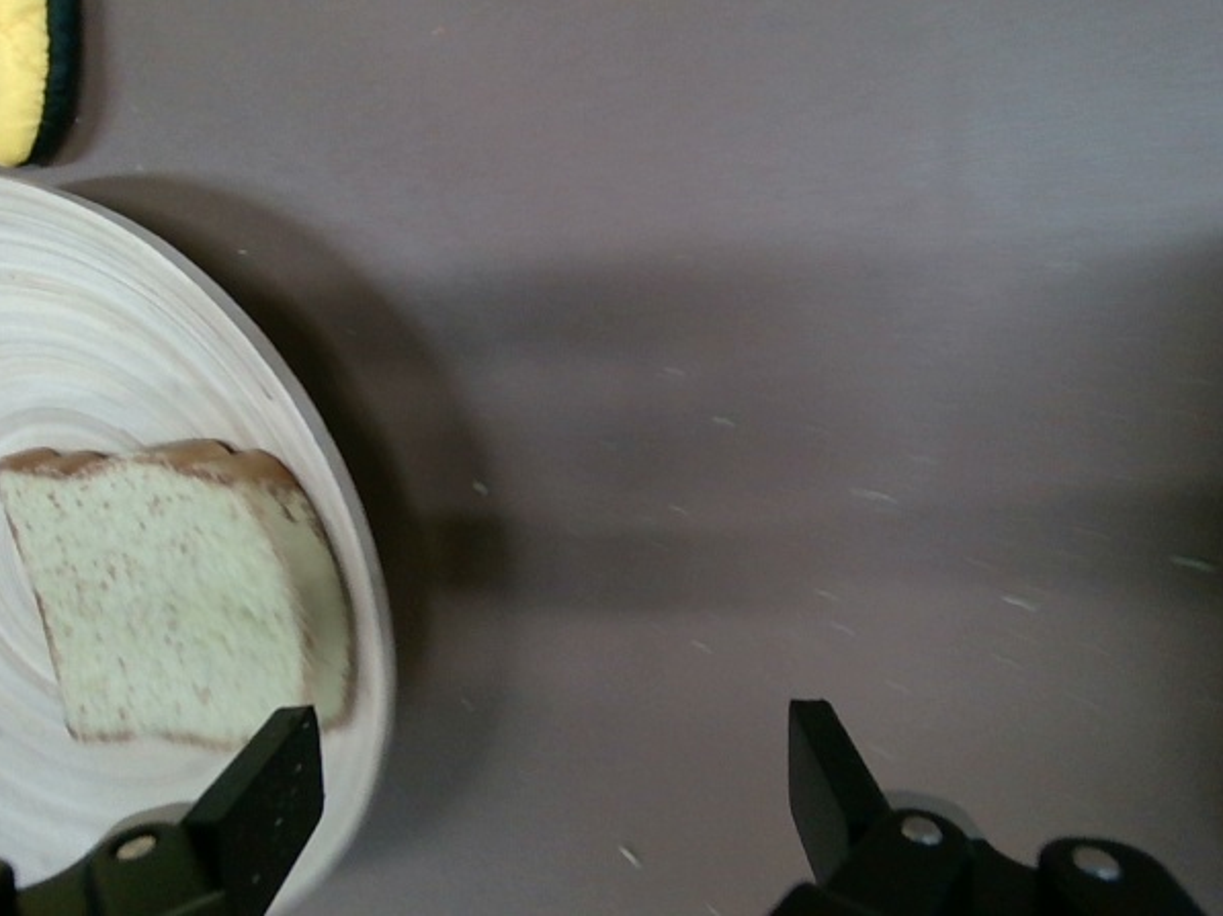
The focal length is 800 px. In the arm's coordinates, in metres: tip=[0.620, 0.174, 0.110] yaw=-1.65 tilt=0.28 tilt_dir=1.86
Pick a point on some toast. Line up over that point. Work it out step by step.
Toast: at (175, 589)
Spot straight below the gripper: (656, 532)
Offset right in the picture ~ -0.163 m
Offset up in the picture ~ -0.020 m
Picture right, in the arm's axes = (cos(yaw), sin(yaw)) = (cos(-1.65), sin(-1.65)) = (-0.079, -0.997)
Picture up, in the arm's axes = (-sin(yaw), cos(yaw)) = (0.997, -0.079)
Move = offset right * picture right + offset up * picture up = -0.163 * (-0.079, -0.997) + (-0.020) * (0.997, -0.079) = (-0.007, 0.164) m
New position = tip + move = (0.620, 0.174) + (-0.007, 0.164) = (0.613, 0.338) m
Length of the move = sqrt((-0.007)**2 + 0.164**2) = 0.164 m
Already lined up (within 0.02 m)? 0.164 >= 0.02, so no
